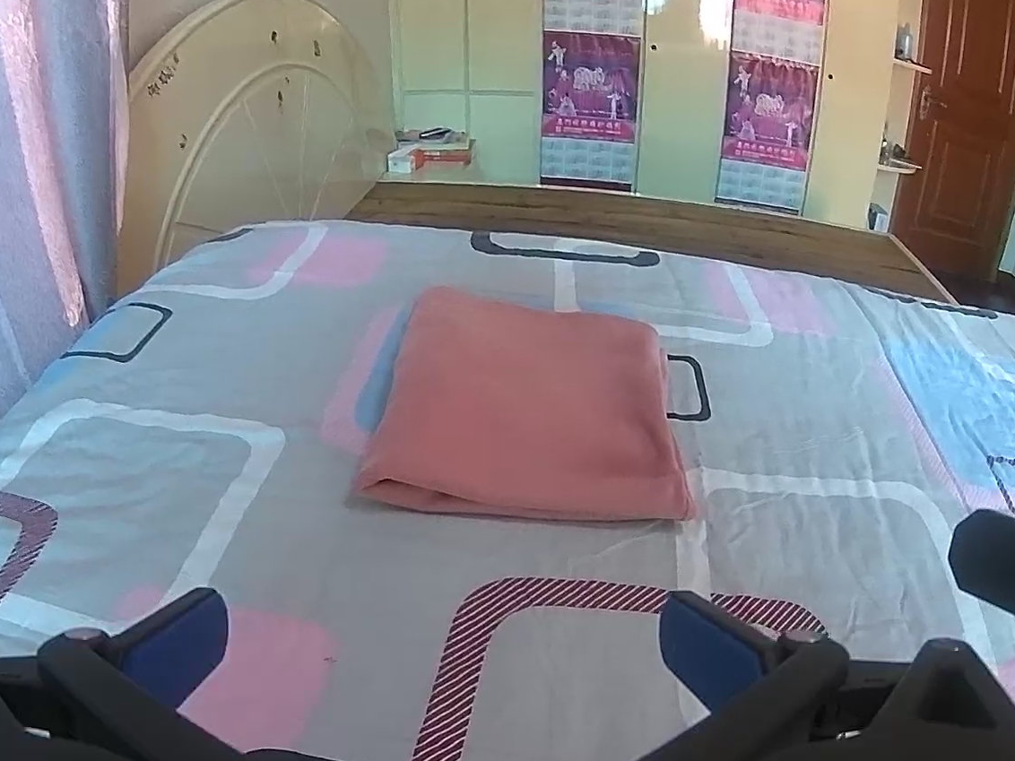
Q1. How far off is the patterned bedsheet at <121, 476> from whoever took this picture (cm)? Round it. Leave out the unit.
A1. 54

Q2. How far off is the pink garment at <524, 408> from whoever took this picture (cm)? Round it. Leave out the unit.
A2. 56

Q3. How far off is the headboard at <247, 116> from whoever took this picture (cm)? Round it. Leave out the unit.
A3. 136

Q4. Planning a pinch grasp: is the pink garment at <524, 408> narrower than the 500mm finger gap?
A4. yes

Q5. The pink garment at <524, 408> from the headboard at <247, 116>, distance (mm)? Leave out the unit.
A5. 1186

